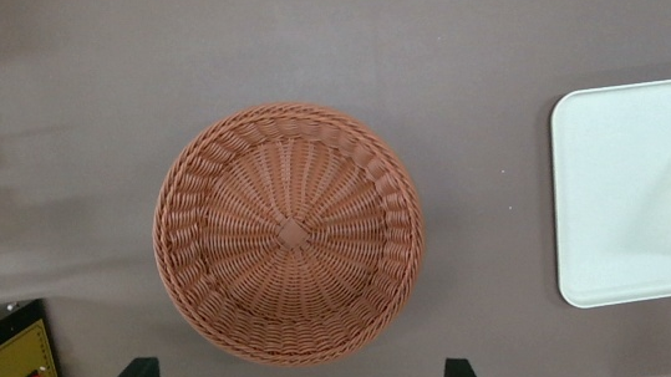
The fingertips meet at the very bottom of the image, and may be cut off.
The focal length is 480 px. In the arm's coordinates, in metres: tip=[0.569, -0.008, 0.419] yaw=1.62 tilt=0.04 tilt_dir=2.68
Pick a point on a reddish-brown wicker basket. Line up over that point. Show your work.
Reddish-brown wicker basket: pixel (290, 233)
Going straight down, the gripper lands at: (322, 212)
Error right in the image ≈ -0.038 m
Error up in the image ≈ -0.023 m
Image right, in the arm's axes = (cos(yaw), sin(yaw)) = (cos(1.62), sin(1.62)) = (-0.049, 0.999)
Image up, in the arm's axes = (-sin(yaw), cos(yaw)) = (-0.999, -0.049)
Move = error right · image right + error up · image up = -0.038 · (-0.049, 0.999) + (-0.023) · (-0.999, -0.049) = (0.025, -0.037) m
New position = tip + move = (0.569, -0.008) + (0.025, -0.037) = (0.594, -0.045) m
Length of the move = √(0.025² + (-0.037)²) = 0.045 m
Already lined up (within 0.02 m)? 0.045 ≥ 0.02, so no
